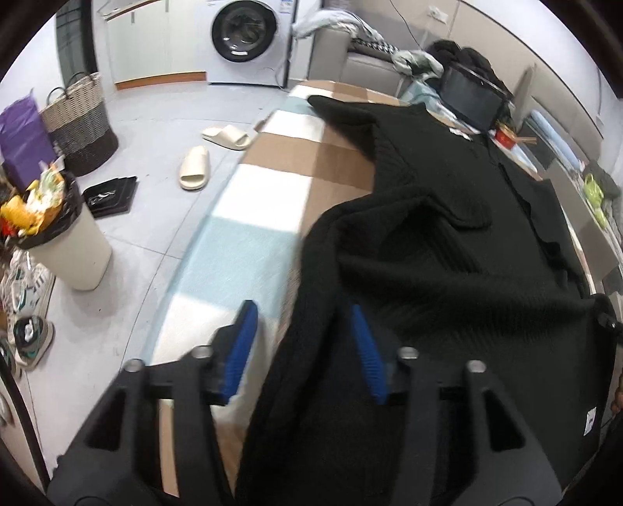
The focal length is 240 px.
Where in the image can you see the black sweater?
[447, 273]

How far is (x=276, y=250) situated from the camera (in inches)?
7.23

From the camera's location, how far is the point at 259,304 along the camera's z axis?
0.519 ft

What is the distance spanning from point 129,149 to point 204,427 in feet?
5.157

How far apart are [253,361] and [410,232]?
0.509 feet

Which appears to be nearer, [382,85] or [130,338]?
[130,338]

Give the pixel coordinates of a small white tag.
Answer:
(591, 419)

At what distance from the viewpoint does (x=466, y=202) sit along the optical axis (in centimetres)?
21.6

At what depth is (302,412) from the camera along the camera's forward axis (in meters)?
0.106

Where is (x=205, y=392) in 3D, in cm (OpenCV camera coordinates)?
(-3.2, 4.7, 6.3)

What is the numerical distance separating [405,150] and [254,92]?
1759mm

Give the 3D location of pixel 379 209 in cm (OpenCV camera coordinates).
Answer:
(5.5, -2.8, 16.9)

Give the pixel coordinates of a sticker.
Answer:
(287, 4)

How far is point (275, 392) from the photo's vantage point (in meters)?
0.104

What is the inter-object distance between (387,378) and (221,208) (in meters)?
0.181

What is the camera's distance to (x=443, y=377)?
0.065 m

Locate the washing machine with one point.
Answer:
[249, 39]

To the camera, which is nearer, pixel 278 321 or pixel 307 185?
pixel 278 321

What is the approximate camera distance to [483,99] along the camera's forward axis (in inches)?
22.96

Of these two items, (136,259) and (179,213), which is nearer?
(136,259)

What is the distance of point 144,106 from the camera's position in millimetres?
1380
